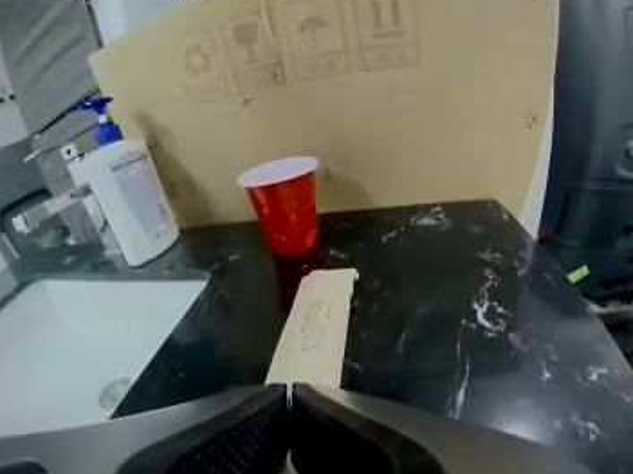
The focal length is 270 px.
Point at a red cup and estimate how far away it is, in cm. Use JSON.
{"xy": [284, 188], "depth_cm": 22.2}
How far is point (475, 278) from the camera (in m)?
0.180
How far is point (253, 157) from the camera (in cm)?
29.4
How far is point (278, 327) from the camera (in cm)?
18.8
